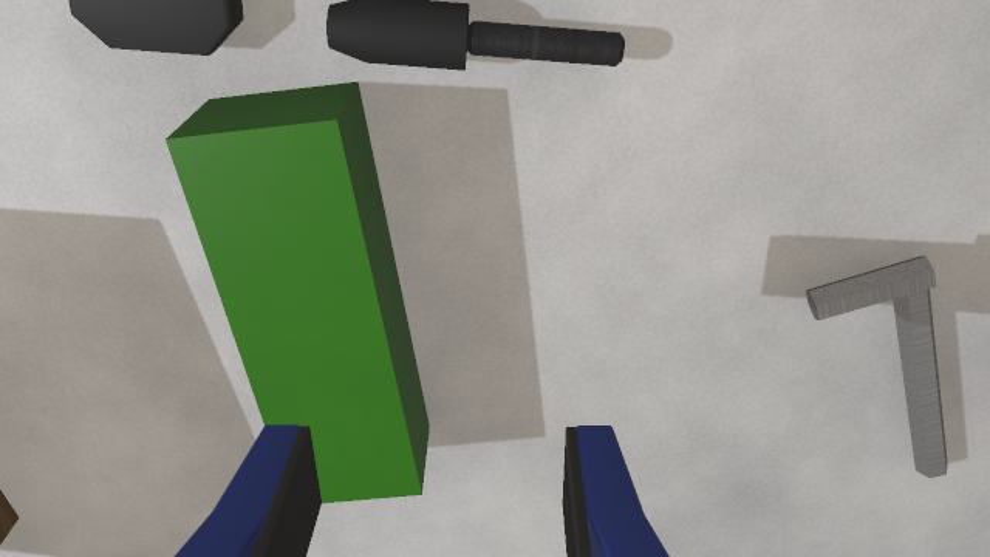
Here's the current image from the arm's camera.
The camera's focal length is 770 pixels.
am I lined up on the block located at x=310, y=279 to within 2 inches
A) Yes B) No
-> A) Yes
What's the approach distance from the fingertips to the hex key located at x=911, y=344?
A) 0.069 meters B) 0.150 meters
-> A) 0.069 meters
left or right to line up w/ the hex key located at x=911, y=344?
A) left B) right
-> B) right
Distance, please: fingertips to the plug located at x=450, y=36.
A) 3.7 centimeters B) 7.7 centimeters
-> B) 7.7 centimeters
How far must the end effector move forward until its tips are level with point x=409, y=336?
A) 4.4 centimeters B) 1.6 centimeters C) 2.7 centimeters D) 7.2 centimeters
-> D) 7.2 centimeters
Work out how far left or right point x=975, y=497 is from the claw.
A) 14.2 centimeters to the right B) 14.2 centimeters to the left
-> A) 14.2 centimeters to the right
